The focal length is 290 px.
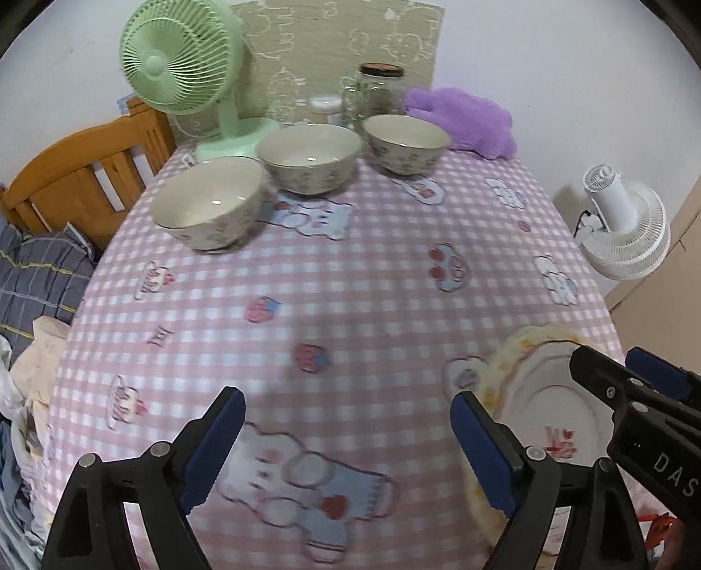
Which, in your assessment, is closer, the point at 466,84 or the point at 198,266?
the point at 198,266

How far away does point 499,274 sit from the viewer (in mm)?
298

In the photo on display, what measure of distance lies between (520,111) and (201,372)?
732 millimetres

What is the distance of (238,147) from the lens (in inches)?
16.36

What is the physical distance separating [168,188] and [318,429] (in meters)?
0.296

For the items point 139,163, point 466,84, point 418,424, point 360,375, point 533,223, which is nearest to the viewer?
point 418,424

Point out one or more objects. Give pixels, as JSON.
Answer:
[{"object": "green fan", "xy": [179, 56]}]

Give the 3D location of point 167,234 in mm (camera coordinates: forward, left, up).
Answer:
(319, 239, 71)

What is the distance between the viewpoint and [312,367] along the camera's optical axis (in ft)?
0.749

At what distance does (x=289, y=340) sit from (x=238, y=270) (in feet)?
0.329

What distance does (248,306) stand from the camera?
26.0 centimetres

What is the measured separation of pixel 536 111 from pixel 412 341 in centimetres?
61.3

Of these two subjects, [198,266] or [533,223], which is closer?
[198,266]

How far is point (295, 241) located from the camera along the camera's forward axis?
31.1 cm

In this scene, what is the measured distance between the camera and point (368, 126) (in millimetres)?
368

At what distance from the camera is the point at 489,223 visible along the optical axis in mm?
352

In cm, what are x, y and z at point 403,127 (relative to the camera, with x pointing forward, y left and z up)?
(39.4, -8.2, 24.7)

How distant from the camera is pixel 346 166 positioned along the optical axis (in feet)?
1.005
